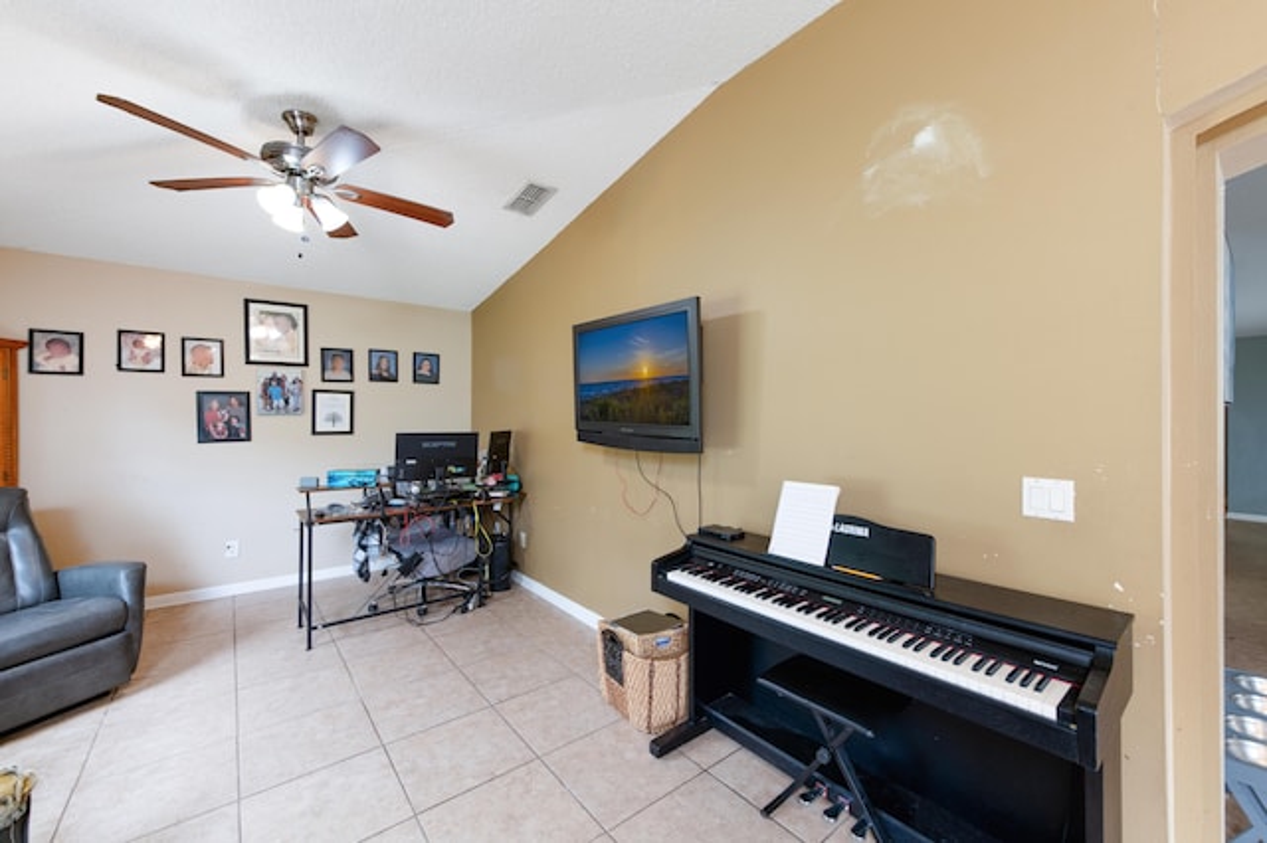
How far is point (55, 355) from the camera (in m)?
3.314
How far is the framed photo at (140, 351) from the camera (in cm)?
356.4
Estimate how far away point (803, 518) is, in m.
1.871
